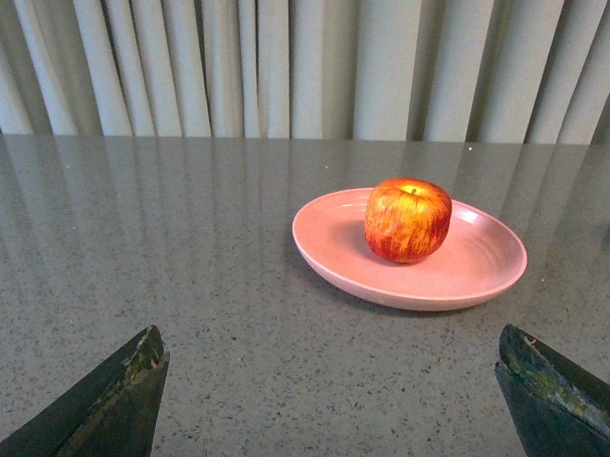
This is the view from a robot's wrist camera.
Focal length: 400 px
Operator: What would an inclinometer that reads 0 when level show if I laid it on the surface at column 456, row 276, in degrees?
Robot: Around 2°.
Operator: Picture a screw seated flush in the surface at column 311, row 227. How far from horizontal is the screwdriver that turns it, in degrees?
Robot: Around 45°.
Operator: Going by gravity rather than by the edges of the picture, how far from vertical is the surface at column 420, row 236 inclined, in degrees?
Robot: Around 1°.
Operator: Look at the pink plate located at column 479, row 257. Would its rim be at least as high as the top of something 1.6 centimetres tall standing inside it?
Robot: Yes.
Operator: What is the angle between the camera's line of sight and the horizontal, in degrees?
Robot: Around 27°.
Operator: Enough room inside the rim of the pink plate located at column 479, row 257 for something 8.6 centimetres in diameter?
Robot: Yes.
